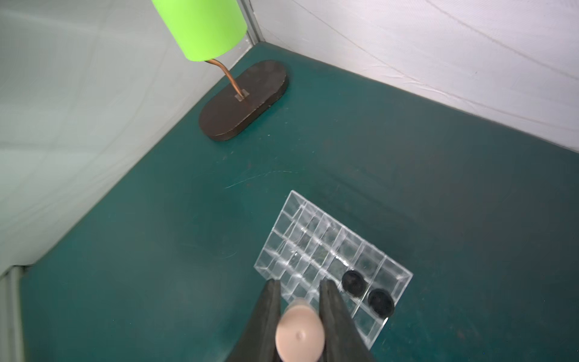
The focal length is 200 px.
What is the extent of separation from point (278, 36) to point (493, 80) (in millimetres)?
433

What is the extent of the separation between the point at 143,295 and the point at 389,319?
1.184 ft

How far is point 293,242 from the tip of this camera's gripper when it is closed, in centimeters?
20.4

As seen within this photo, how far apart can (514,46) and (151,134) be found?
0.651 m

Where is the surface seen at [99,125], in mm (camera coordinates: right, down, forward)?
(-396, -96, 407)

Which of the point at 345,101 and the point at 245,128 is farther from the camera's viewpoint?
the point at 245,128

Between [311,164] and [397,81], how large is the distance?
0.211 metres

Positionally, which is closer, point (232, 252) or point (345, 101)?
point (232, 252)

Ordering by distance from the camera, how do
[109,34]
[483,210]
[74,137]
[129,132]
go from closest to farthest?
[483,210] < [109,34] < [74,137] < [129,132]

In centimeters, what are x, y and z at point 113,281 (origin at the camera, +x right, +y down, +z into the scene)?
(-31.2, 16.7, 34.7)

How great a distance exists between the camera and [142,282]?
33.3 cm

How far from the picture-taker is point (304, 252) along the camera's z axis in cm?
28.6

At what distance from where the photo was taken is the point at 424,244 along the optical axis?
0.836 feet

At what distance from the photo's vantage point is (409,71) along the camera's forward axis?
0.342 meters

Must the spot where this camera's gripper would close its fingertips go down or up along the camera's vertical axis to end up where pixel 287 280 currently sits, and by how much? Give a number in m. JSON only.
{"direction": "down", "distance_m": 0.082}

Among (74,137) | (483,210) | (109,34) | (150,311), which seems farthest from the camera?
(74,137)

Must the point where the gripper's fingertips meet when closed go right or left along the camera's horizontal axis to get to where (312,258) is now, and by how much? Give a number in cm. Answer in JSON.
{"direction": "right", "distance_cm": 2.3}

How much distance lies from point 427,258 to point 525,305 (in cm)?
9.1

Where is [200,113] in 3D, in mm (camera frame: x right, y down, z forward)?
(-214, -132, 457)

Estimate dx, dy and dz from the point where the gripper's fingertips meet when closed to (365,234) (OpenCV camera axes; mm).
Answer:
(95, 23, 182)

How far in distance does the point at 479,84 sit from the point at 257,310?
389 mm

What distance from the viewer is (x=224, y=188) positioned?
1.226 ft

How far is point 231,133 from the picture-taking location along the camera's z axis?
0.412 m

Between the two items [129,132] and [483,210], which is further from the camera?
[129,132]

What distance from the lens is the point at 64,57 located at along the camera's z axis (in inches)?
13.28

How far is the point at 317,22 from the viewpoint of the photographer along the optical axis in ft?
1.289

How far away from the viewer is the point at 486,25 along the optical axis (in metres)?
0.244
